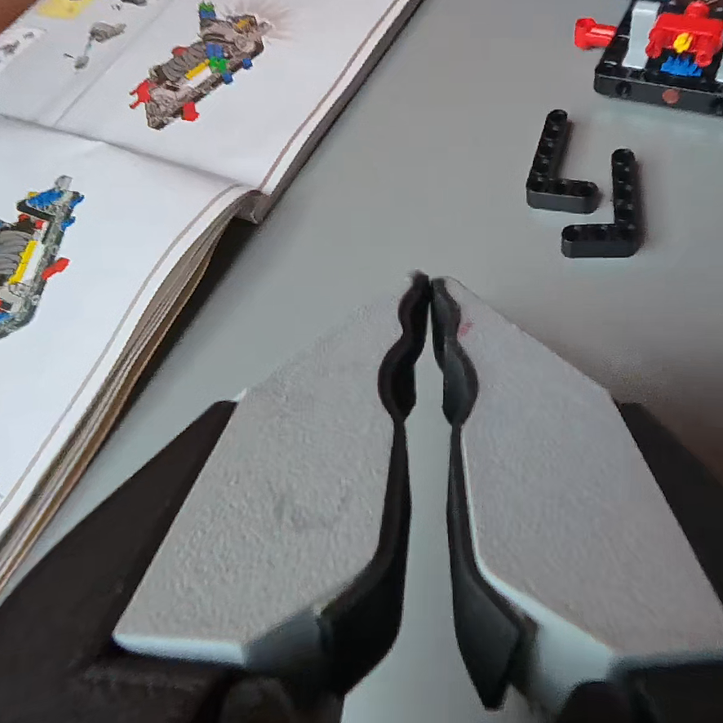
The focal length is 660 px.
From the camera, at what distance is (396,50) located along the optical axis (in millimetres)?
271

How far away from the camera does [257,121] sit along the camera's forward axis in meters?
0.261

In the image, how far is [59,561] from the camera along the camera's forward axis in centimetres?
7.7

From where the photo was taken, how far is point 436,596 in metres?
0.163

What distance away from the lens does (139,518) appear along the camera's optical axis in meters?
0.082

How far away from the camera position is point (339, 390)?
9.9 cm

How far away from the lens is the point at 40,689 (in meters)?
0.065

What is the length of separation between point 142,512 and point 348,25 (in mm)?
254

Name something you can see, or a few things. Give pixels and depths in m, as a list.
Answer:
- open instruction booklet (56,204): 0.259 m
- partly built lego chassis (705,17): 0.205 m

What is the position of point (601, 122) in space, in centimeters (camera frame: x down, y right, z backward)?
(-8.6, 8.7, -22.4)

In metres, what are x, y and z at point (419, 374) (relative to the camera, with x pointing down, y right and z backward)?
(0.003, 0.018, -0.193)

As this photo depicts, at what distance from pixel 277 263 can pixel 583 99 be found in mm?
126

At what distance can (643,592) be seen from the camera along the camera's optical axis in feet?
0.221
